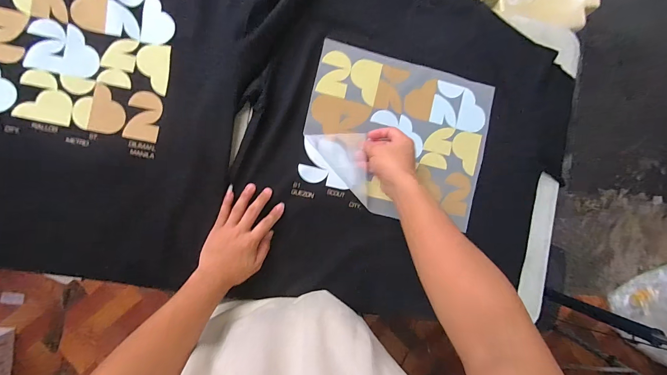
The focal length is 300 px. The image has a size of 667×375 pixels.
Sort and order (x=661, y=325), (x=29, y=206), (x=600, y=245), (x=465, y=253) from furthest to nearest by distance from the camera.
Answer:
(x=600, y=245) > (x=661, y=325) > (x=29, y=206) > (x=465, y=253)

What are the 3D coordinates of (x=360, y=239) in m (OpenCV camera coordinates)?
(0.048, 0.092, 0.532)

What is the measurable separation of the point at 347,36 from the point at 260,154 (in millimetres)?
265

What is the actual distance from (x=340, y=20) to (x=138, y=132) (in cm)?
39.3

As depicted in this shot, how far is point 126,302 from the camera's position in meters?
1.277

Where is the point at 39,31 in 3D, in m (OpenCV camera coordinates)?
(-0.467, -0.248, 0.478)

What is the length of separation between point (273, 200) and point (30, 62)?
444mm

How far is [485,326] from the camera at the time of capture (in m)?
0.306

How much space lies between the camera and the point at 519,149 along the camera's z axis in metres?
0.601

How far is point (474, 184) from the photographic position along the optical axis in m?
0.575

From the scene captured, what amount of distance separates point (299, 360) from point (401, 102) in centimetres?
44.7

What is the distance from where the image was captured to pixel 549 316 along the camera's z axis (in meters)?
1.497

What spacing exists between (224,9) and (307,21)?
13.9 centimetres

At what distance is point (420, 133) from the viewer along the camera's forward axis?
562 millimetres

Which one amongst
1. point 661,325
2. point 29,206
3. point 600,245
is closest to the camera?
point 29,206

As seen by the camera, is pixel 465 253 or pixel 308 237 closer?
pixel 465 253

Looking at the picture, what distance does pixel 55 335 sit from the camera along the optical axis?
3.981ft

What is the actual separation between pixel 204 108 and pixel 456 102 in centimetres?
45.5

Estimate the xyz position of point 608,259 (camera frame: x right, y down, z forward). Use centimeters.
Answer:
(141.7, 37.0, 155.1)

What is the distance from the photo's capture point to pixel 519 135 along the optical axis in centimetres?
60.2

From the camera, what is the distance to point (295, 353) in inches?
12.48

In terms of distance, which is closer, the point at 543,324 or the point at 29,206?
the point at 29,206

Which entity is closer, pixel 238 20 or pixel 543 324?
pixel 238 20
